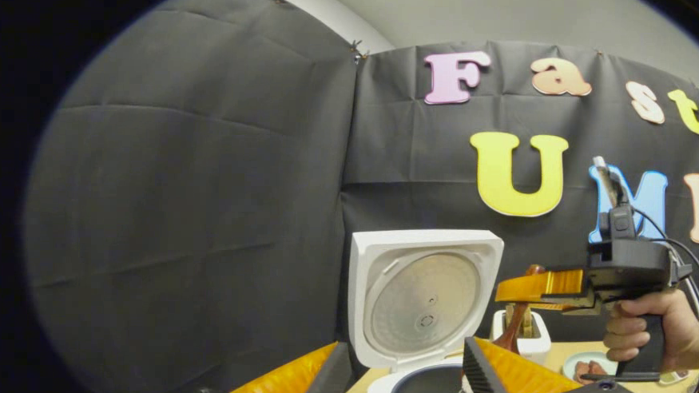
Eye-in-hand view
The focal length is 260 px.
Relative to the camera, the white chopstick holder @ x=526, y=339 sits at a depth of 35 centimeters.
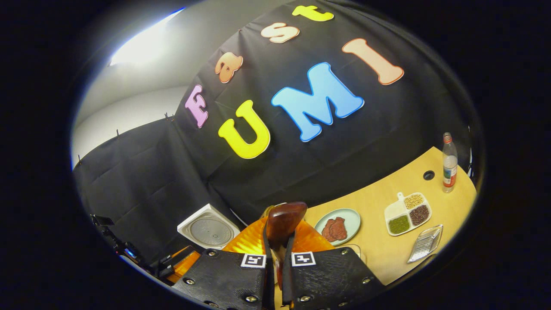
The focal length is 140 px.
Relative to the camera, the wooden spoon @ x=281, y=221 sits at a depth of 8 centimeters.
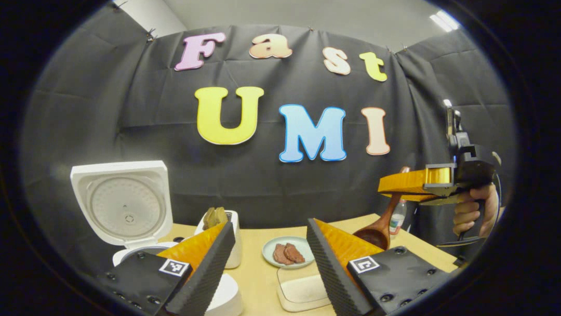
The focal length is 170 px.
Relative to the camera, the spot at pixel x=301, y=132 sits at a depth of 82 centimeters.
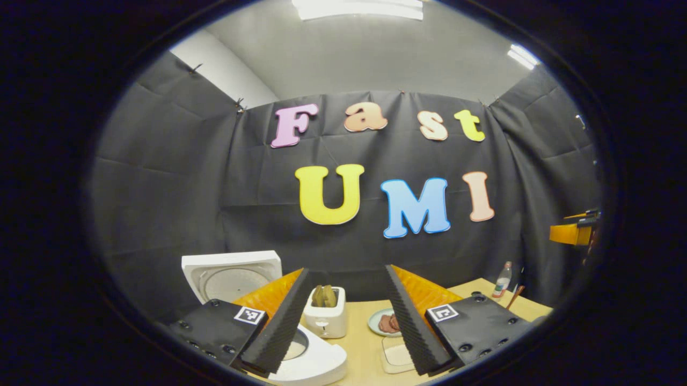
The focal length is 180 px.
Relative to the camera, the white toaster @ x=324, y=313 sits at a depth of 42 centimeters.
